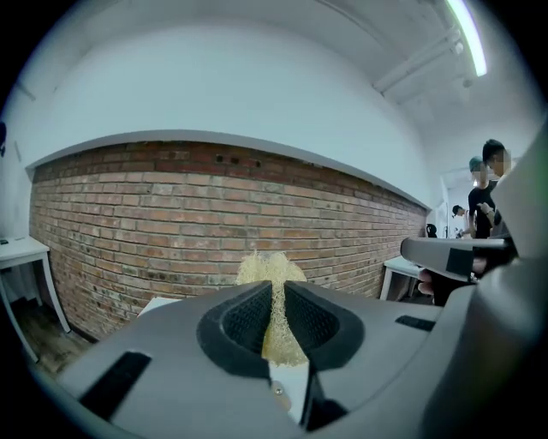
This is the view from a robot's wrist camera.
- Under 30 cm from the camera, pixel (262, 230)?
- no
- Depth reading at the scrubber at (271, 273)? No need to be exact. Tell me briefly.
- Approximately 12 cm.
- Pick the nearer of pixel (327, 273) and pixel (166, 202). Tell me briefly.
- Pixel (166, 202), by the look of it.
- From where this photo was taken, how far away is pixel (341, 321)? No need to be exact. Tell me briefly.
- It's about 5 cm away.
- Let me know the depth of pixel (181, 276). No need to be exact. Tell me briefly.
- Roughly 50 cm from the viewpoint.
